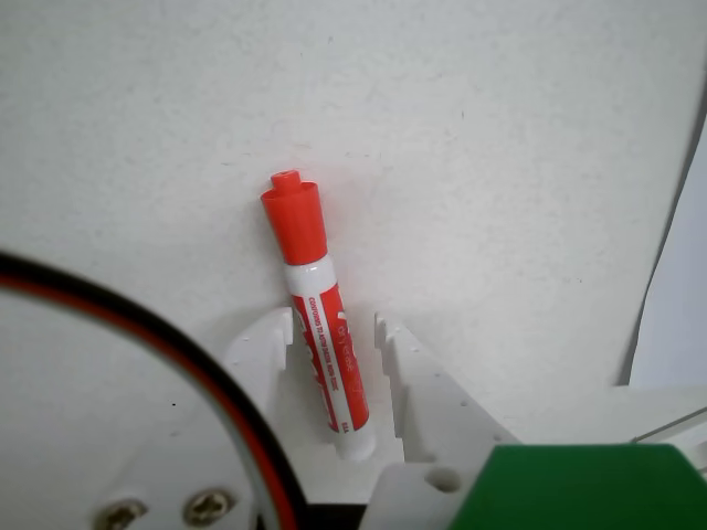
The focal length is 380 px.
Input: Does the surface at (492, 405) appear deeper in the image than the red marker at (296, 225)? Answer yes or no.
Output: yes
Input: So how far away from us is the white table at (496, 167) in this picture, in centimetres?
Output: 12.5 cm
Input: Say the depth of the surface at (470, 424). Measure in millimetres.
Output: 84 mm
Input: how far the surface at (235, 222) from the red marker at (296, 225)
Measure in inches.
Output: 1.0 in
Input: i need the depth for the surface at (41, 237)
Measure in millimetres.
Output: 126 mm
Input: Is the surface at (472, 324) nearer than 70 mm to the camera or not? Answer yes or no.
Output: no
